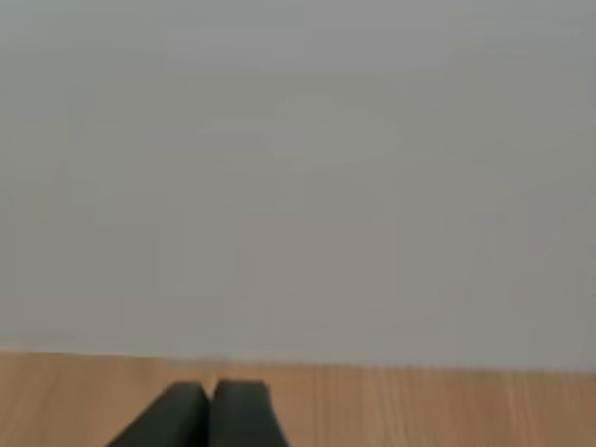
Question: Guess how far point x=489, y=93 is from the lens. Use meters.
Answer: 0.437 metres

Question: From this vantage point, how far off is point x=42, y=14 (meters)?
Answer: 0.427 metres

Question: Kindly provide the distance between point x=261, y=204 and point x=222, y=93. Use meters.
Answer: 0.068 metres

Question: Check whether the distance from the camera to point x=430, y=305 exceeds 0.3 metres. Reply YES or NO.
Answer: YES

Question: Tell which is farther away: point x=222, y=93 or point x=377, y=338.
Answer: point x=377, y=338

